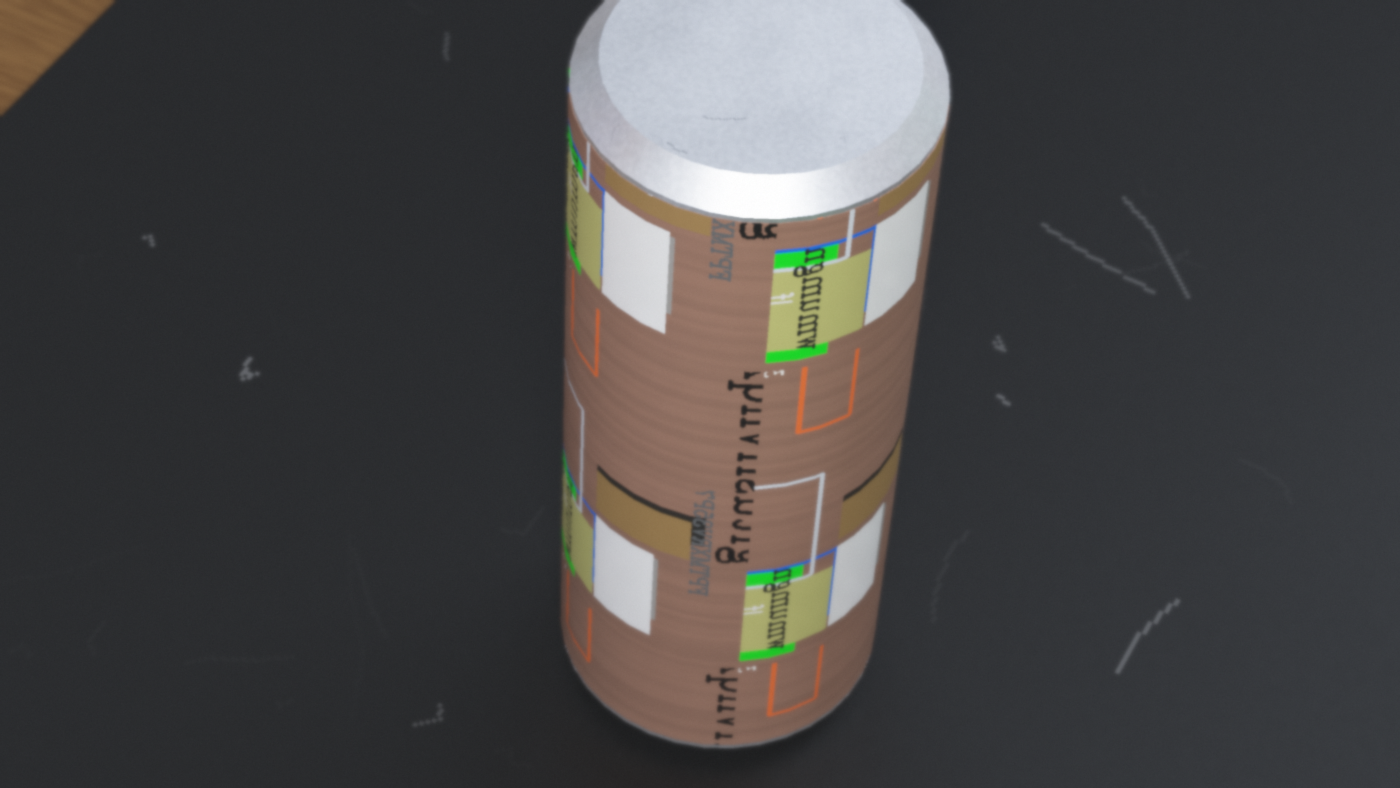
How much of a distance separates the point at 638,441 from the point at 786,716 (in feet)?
0.234

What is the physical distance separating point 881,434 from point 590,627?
0.067 metres

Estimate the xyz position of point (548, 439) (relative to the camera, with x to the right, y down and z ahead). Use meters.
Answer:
(-0.027, 0.008, 0.568)

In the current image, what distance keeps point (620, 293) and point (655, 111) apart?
0.029 meters

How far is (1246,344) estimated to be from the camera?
59.0 centimetres

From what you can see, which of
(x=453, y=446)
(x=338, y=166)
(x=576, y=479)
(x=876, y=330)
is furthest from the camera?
(x=338, y=166)

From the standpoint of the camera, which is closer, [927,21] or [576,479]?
[576,479]

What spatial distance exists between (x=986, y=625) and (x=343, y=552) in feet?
0.365

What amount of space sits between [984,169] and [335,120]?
12.6 cm

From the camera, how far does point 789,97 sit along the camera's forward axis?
0.436m

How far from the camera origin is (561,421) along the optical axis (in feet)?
1.874

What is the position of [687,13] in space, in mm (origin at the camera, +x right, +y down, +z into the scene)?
(-2, -53, 446)

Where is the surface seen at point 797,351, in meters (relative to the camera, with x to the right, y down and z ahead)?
(0.014, -0.006, 0.448)

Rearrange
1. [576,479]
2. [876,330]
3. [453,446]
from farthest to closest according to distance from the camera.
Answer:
[453,446], [576,479], [876,330]

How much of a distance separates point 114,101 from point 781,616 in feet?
0.649

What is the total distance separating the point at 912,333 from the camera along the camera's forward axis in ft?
1.541

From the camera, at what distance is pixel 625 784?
20.54 inches

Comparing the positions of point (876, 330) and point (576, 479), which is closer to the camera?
point (876, 330)

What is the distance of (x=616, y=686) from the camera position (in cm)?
52.0

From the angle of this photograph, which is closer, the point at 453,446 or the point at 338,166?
the point at 453,446

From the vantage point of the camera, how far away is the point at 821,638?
0.507 meters

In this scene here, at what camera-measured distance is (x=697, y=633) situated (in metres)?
0.499

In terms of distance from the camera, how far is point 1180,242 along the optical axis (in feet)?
1.989
